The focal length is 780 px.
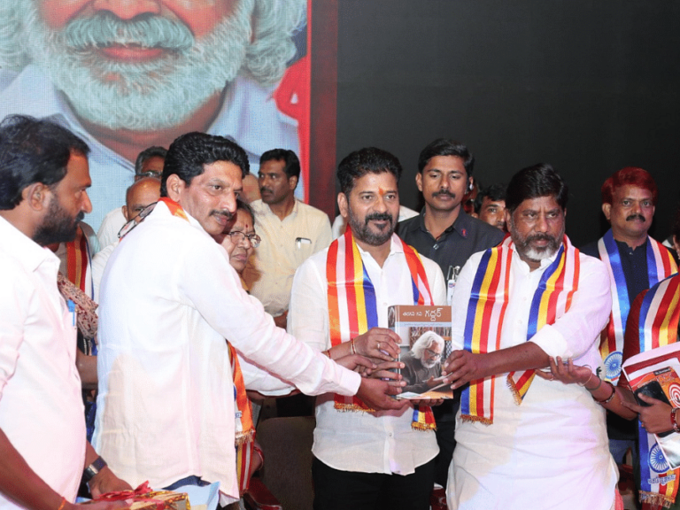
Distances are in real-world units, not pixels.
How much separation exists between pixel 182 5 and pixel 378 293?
3.30m

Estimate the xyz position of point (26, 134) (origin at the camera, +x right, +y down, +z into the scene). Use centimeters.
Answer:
(-72, -28, 182)

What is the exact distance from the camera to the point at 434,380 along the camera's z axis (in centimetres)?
273

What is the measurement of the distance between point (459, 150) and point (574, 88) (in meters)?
2.23

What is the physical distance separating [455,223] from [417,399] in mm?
1373

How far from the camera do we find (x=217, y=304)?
223cm

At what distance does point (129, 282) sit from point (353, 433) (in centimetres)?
114

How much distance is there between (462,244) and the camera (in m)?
3.89

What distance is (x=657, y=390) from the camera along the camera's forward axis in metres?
2.83

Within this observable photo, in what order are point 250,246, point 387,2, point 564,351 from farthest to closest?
point 387,2, point 250,246, point 564,351

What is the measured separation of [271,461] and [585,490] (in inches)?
85.6

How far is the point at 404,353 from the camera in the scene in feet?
8.92

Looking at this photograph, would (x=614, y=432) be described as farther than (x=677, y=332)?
Yes

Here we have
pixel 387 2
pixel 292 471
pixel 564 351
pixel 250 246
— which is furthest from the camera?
pixel 387 2

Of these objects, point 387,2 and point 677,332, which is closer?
point 677,332

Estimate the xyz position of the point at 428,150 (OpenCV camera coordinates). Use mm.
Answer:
(487, -570, 4237)

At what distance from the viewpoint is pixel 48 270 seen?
1853 mm

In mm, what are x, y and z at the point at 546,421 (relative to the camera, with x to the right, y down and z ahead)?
(752, 607, 2796)

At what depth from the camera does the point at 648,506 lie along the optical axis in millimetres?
2930

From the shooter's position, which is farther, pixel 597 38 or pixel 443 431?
pixel 597 38

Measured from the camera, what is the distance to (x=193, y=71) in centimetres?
552

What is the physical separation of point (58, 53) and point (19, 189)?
3905 mm

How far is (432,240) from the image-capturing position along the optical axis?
13.0 feet
